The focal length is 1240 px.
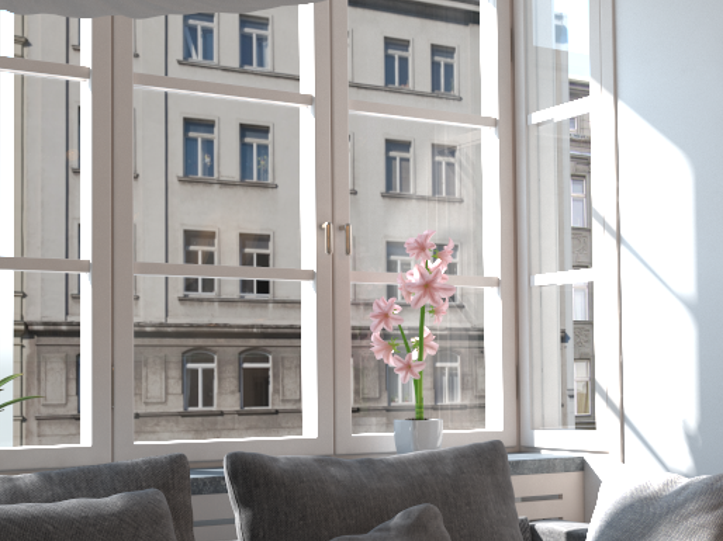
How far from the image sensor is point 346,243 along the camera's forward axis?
3739 mm

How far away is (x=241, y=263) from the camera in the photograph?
53.3m

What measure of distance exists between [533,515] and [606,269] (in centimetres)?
77

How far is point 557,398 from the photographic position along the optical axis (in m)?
30.7

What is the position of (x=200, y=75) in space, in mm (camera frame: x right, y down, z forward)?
(-6894, -8359, 53859)

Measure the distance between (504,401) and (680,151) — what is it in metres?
1.03

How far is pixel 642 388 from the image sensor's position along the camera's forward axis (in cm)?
359

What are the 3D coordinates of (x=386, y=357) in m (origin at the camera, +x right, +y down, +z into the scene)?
(0.07, 0.26, 3.72)

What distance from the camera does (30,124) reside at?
5322 cm

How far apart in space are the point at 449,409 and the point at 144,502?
50.2m

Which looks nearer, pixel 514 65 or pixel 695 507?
pixel 695 507

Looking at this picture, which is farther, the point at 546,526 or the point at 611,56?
the point at 611,56

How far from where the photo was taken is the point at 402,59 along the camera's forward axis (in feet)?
177

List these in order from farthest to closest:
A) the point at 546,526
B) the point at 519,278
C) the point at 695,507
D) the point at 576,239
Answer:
1. the point at 576,239
2. the point at 519,278
3. the point at 546,526
4. the point at 695,507

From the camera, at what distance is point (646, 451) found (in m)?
3.56

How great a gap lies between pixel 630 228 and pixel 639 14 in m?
0.63

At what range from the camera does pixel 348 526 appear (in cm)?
293

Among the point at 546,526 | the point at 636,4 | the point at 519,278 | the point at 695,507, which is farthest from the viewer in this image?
the point at 519,278

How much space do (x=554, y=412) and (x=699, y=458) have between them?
27716 millimetres

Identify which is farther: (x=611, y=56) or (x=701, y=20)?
(x=611, y=56)

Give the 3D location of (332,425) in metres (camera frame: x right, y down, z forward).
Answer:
(-0.09, 0.47, 3.72)

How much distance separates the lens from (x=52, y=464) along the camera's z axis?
3285 mm

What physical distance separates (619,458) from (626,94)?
1.08 meters
